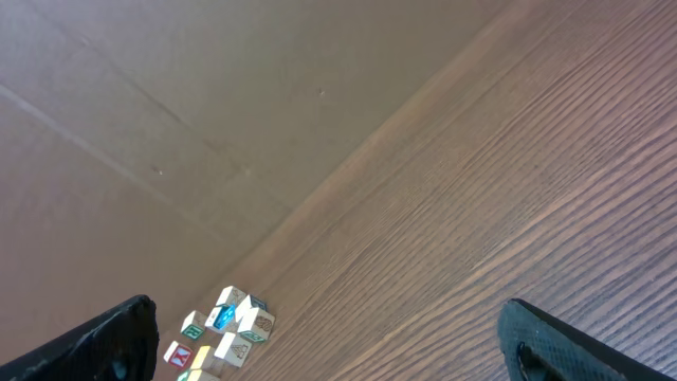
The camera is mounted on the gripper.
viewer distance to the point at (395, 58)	553 mm
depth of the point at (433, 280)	295 mm
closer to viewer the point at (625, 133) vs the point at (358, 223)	the point at (625, 133)
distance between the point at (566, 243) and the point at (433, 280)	106 mm
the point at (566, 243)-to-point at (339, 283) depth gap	162 mm
